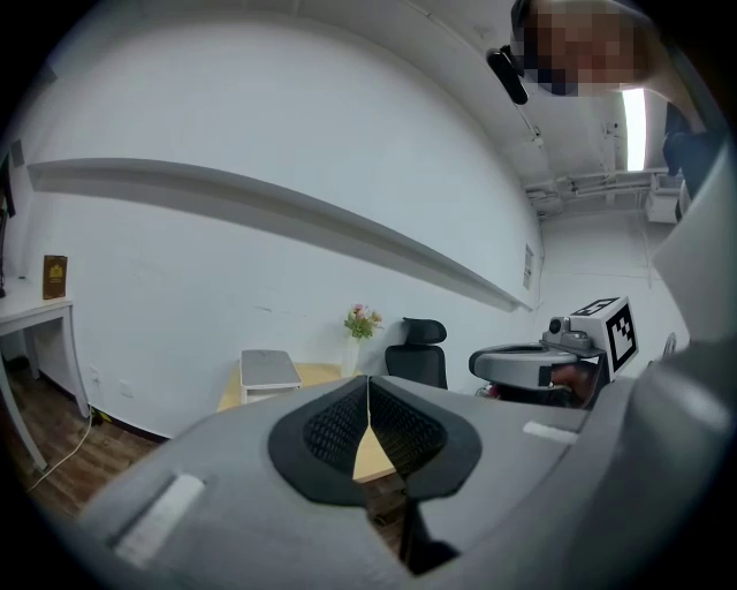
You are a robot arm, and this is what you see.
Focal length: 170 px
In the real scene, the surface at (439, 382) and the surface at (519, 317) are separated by 236 centimeters, point to point.
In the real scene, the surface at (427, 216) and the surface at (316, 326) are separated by 90 centimeters, point to point.
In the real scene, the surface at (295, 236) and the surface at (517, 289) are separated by 244 centimeters, point to point.
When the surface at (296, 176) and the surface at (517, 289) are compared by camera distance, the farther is the surface at (517, 289).
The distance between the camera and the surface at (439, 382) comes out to 107 centimeters.
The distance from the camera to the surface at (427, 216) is 96 centimeters.
